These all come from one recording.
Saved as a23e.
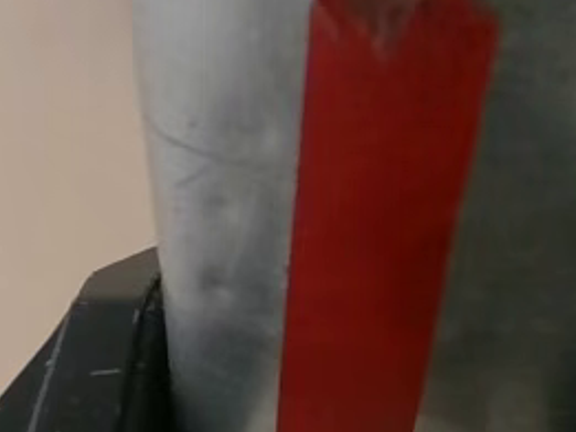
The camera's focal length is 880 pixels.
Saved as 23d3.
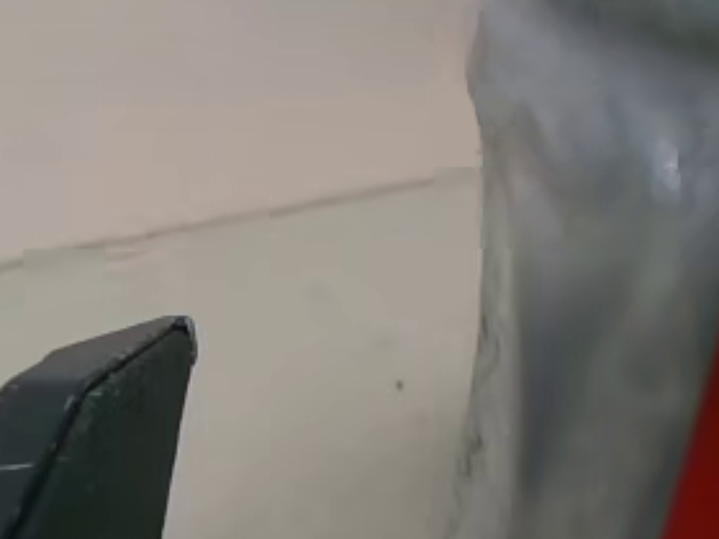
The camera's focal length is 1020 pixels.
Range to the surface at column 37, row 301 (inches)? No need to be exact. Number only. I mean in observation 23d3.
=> 8
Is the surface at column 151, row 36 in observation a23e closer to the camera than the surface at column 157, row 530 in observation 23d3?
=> Yes
